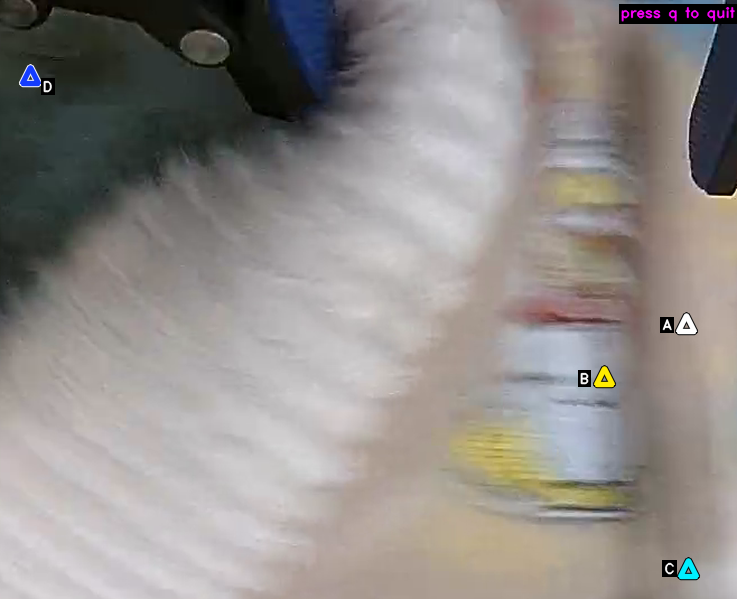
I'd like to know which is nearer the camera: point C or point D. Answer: Closer: point D
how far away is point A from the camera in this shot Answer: The depth is 28.8cm.
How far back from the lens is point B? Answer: Depth: 26.9cm.
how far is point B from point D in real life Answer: That's roughly 23.4cm.
